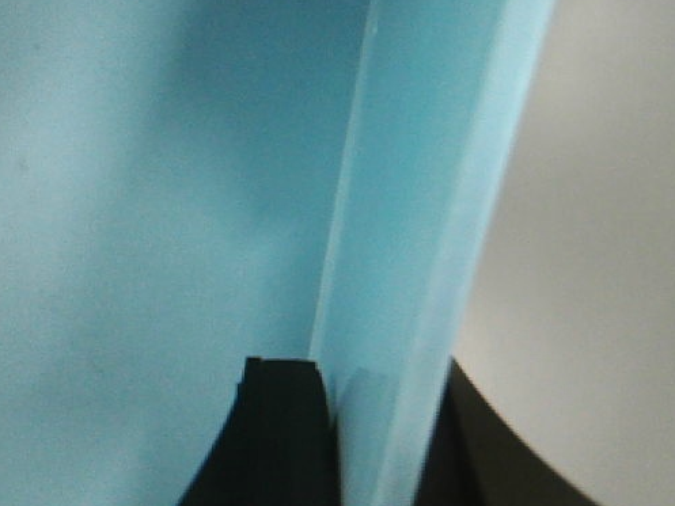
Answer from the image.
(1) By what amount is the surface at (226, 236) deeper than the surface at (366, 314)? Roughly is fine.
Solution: ~9cm
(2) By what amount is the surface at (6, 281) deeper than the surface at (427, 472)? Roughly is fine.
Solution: ~11cm
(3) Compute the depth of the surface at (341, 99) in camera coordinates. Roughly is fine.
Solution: ~19cm
